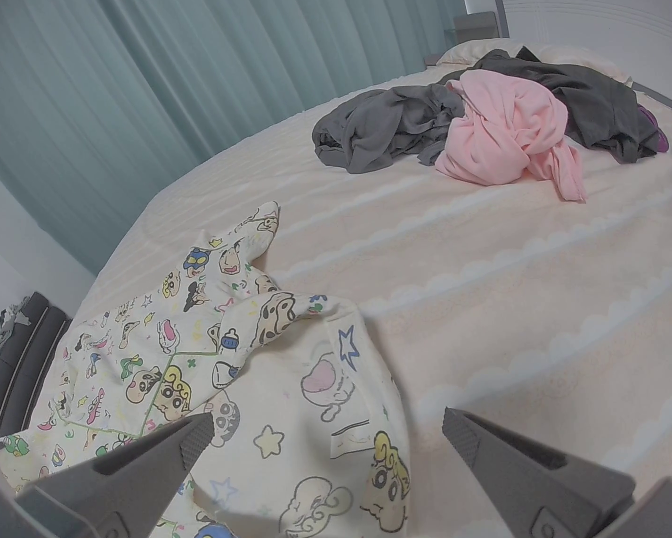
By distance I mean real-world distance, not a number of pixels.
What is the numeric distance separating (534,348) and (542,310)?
30mm

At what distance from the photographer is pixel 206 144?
4.123 feet

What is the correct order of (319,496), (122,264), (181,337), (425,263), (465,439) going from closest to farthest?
(465,439) → (319,496) → (425,263) → (181,337) → (122,264)

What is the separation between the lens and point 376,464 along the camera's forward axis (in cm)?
10.6

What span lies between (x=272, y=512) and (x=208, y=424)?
88mm

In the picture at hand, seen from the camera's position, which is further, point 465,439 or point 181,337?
point 181,337

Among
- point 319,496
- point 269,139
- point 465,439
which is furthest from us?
point 269,139

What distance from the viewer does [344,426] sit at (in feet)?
0.42

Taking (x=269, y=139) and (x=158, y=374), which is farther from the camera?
(x=269, y=139)

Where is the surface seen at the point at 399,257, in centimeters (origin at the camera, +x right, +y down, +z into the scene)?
(5.5, -1.0, 20.8)

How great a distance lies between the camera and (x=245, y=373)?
177 mm

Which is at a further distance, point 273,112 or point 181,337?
point 273,112

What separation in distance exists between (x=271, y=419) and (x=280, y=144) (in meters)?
0.67

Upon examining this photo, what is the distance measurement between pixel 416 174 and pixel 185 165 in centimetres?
155.0

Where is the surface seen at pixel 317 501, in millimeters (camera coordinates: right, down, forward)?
(-9, 129, 101)

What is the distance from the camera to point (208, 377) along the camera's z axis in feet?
0.58

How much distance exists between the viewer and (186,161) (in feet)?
4.27

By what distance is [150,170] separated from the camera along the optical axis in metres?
1.27

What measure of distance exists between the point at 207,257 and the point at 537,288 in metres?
0.37

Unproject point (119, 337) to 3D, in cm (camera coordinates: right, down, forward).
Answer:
(-33.2, 9.8, 28.2)

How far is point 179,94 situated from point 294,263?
1477mm

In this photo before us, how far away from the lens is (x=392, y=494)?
3.32 inches

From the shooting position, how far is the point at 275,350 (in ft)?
0.60
